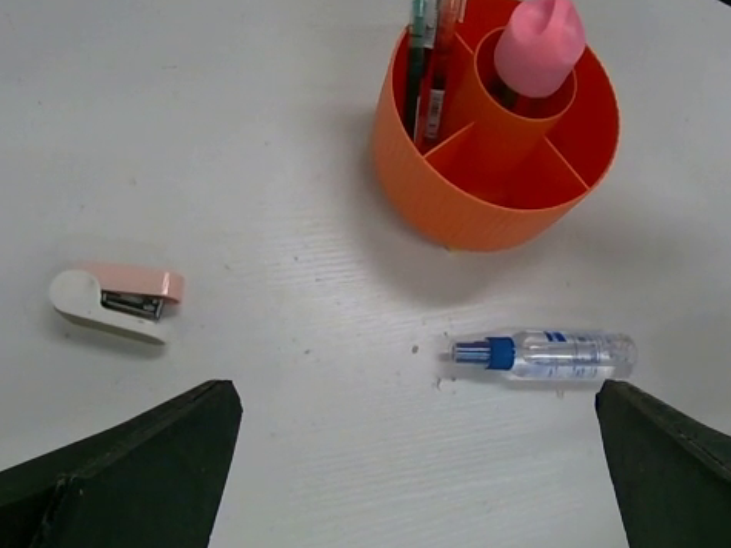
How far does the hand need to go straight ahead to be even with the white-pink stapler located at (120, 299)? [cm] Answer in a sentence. The white-pink stapler located at (120, 299) is 14.4 centimeters ahead.
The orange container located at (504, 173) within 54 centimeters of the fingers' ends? Yes
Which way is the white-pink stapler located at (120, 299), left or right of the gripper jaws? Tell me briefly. The white-pink stapler located at (120, 299)? left.
